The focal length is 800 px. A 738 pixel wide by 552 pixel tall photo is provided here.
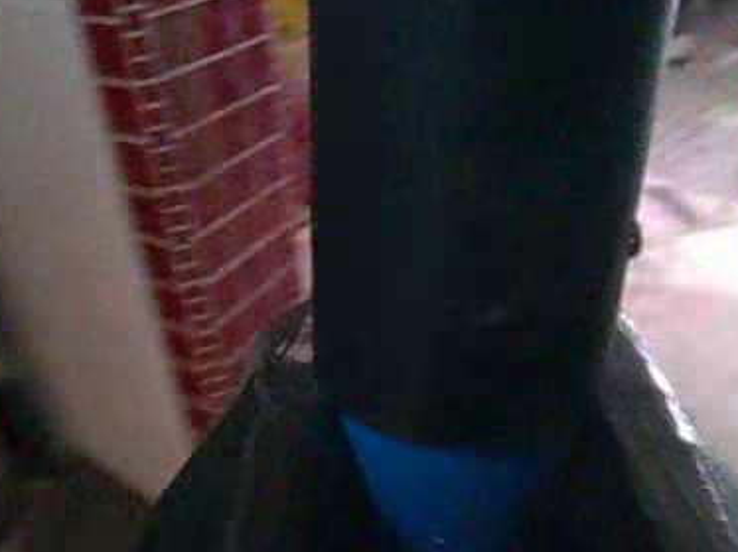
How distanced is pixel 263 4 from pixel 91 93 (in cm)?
17.2

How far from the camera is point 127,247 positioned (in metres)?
0.79

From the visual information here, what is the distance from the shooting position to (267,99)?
76.6 centimetres

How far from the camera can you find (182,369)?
0.82 metres

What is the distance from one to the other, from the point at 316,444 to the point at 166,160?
65.1cm

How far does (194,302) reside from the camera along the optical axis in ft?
2.47

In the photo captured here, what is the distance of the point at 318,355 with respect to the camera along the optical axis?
0.07m

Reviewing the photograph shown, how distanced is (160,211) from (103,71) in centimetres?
12.5

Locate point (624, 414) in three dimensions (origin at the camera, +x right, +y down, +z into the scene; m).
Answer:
(0.021, 0.011, 0.064)

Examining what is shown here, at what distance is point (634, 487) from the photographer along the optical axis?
60 millimetres

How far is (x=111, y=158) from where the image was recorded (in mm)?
731

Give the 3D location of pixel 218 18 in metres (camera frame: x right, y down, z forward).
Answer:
(-0.128, -0.219, 0.687)

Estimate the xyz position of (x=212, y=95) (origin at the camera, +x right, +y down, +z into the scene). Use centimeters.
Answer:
(-13.6, -15.6, 70.0)

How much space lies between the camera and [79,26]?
0.66m

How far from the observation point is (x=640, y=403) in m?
0.07
